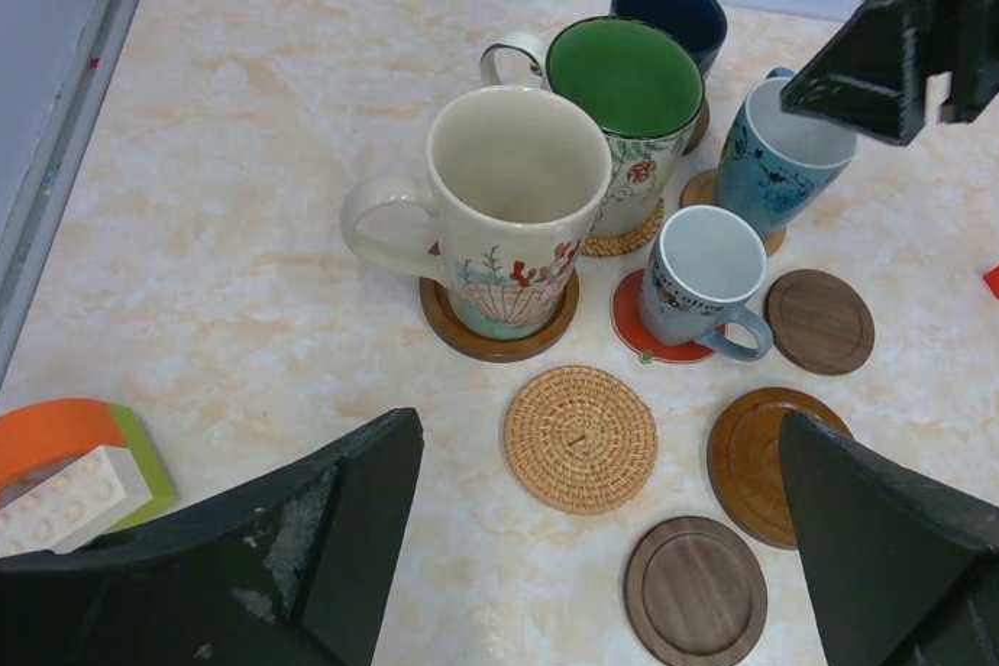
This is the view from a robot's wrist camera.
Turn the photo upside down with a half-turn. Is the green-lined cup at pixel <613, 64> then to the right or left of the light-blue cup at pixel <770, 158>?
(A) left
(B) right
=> B
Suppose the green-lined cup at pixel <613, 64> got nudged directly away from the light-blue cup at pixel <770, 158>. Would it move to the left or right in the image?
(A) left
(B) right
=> A
